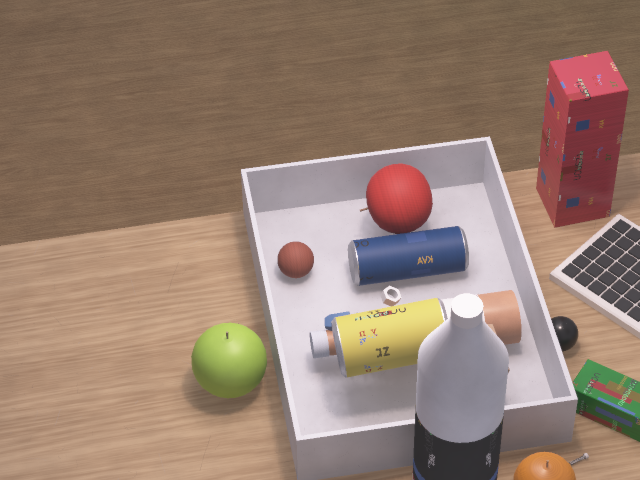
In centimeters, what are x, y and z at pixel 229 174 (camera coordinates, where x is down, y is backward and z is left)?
(-11.4, -329.3, 15.7)

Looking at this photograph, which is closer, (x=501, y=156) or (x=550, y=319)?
(x=550, y=319)

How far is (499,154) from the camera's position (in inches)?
130.66

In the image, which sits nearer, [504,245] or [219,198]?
[504,245]

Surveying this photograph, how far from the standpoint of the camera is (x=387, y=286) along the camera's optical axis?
7.213 ft

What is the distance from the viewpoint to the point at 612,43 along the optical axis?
351.1cm

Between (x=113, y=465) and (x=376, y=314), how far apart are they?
326 millimetres

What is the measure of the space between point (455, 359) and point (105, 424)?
467 millimetres

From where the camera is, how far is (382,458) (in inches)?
79.22

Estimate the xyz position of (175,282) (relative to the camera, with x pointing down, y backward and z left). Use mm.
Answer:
(50, -2210, 168)

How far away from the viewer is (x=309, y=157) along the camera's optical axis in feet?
10.888

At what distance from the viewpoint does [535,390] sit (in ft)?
6.870

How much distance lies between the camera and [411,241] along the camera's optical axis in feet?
7.132

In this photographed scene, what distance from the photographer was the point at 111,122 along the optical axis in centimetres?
338.3

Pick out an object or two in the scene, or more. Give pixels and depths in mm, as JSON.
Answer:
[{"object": "nut", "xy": [391, 292], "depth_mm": 2126}, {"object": "bottle", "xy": [460, 397], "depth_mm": 1807}]

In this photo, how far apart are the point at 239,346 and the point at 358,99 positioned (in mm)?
1425

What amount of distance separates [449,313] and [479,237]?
0.601ft

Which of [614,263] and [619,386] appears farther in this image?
[614,263]
